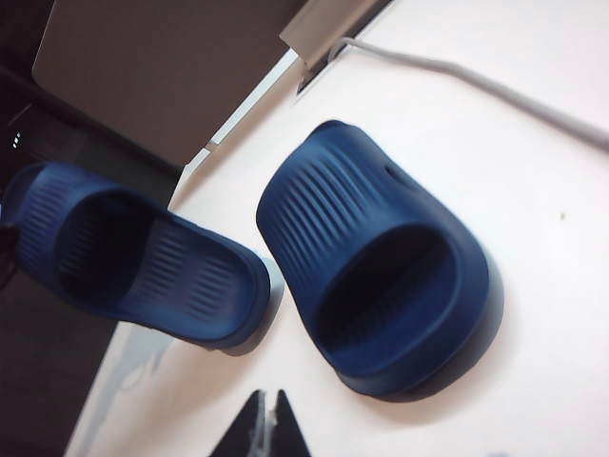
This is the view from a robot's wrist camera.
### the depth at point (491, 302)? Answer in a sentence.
Along the camera's viewing axis, point (491, 302) is 20.4 centimeters out.

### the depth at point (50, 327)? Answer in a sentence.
Along the camera's viewing axis, point (50, 327) is 264.1 centimeters out.

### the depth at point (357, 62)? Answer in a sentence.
Along the camera's viewing axis, point (357, 62) is 50.3 centimeters out.

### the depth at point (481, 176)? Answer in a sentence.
Along the camera's viewing axis, point (481, 176) is 24.8 centimeters out.

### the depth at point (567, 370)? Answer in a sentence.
Along the camera's viewing axis, point (567, 370) is 16.2 centimeters out.

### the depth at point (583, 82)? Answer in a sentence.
Along the camera's viewing axis, point (583, 82) is 22.2 centimeters out.

